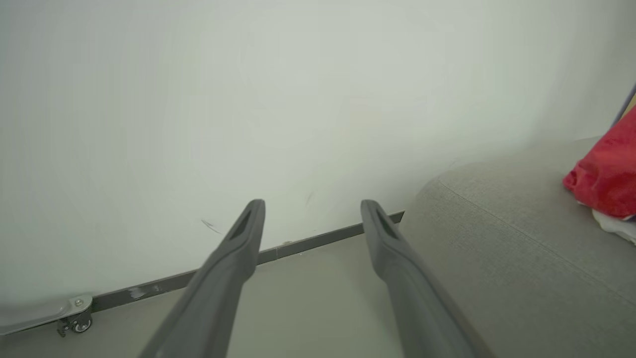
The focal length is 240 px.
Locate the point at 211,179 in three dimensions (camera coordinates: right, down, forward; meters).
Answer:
(-0.239, 0.015, 0.542)

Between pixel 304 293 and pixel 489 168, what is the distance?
1.696ft

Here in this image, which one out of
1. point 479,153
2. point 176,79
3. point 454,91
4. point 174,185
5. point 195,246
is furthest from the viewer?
point 479,153

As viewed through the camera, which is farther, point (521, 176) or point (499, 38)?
point (499, 38)

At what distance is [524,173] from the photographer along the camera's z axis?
0.46 m

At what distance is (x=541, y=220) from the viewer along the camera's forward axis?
0.35 metres

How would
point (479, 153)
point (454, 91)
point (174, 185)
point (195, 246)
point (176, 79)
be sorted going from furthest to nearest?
point (479, 153)
point (454, 91)
point (195, 246)
point (174, 185)
point (176, 79)

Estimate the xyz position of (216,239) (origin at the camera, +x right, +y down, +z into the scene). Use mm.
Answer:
(-261, 172, 619)

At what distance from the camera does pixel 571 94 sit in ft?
3.35

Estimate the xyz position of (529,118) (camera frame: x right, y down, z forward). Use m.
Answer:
(0.857, -0.223, 0.965)

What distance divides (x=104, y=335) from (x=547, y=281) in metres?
0.84

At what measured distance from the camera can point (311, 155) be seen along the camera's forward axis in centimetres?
62.0

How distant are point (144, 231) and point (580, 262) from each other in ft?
2.50

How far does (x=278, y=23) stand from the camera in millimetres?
456

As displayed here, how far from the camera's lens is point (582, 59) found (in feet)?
3.10

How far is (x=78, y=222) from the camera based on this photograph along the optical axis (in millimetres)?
465

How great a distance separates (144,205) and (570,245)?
734 mm

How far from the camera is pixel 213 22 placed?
1.362 feet

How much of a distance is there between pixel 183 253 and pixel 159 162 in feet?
0.82

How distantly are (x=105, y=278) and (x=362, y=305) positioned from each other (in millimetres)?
611

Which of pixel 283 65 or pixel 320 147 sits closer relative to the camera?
pixel 283 65

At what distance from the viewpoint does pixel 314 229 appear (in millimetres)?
749

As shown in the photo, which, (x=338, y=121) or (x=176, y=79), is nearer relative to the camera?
(x=176, y=79)
